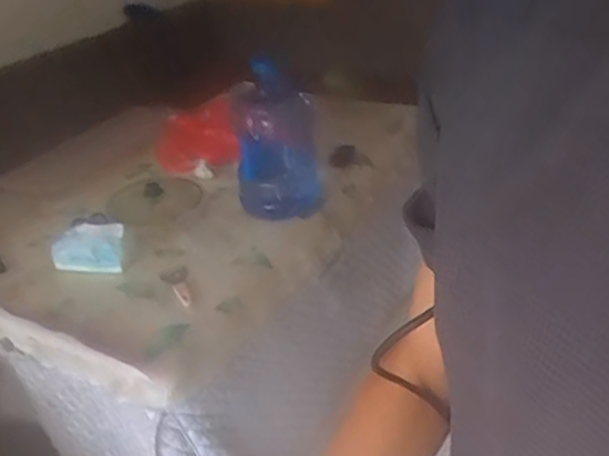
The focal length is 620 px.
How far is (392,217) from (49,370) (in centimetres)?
105.2

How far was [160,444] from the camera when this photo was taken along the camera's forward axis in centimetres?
119.9

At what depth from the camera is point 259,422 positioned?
142.5 centimetres

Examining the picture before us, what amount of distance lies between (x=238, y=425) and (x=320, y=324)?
375 mm

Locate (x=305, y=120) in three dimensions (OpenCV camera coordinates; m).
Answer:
(0.001, -0.276, 1.581)

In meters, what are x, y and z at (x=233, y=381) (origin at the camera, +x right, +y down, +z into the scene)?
(-0.153, 0.329, 1.327)

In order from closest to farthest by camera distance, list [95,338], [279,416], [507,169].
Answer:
[507,169], [95,338], [279,416]

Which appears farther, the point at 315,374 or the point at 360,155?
the point at 360,155

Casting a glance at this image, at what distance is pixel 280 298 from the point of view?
4.753 ft

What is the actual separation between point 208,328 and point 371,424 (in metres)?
0.843

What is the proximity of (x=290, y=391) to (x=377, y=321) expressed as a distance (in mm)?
416

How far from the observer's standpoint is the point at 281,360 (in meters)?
1.491

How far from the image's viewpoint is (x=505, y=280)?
0.258 meters

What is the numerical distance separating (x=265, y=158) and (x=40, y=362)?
665mm

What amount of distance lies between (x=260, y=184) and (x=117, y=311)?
1.545 ft

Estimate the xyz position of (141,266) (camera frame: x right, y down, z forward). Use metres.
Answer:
(-0.375, 0.088, 1.420)

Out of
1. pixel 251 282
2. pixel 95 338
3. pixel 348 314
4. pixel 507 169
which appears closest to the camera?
pixel 507 169

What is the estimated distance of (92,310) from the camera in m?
1.300

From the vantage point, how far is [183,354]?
46.76 inches

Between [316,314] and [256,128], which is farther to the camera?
[316,314]

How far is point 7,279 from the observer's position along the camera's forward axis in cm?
143.5

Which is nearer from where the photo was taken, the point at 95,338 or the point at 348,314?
the point at 95,338

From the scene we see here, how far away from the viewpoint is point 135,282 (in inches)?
54.22
